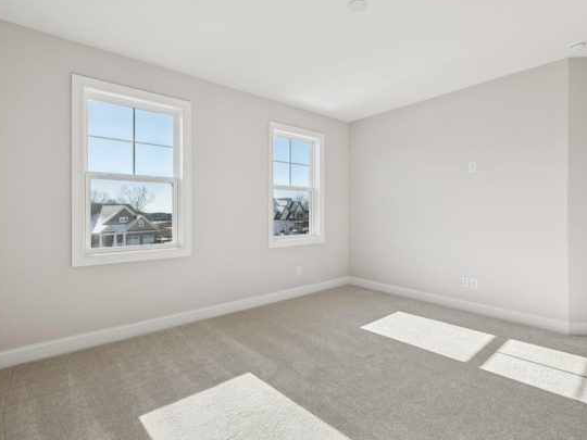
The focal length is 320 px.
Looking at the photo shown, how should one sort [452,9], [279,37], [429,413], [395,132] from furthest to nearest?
[395,132], [279,37], [452,9], [429,413]

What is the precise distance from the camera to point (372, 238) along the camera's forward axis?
15.9ft

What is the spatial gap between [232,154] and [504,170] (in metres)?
3.09

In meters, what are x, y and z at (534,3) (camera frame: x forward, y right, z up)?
(2.20, 1.71, 1.53)

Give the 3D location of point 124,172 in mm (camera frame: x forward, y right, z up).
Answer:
(3114, -1624, 460)

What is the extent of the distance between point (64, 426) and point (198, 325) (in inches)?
61.5

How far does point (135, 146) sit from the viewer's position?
319 centimetres

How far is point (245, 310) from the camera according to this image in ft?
12.7

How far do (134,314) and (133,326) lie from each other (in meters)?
0.11

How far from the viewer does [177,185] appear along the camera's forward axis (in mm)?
3434

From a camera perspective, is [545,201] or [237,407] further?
[545,201]

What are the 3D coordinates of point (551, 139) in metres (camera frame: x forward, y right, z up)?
(3.09, 2.58, 0.80)

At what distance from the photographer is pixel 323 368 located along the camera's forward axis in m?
2.44

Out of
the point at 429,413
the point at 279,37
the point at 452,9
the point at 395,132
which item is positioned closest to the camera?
the point at 429,413

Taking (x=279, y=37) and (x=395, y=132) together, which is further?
(x=395, y=132)

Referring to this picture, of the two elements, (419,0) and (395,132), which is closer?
(419,0)

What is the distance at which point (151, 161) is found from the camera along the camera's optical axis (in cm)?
329

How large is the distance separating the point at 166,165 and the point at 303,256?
2.20 metres

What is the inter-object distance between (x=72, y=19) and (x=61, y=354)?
270 centimetres

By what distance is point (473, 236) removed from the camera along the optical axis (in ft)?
12.2

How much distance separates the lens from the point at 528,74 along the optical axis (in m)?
3.22

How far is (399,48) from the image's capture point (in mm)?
2834

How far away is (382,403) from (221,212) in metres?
2.56
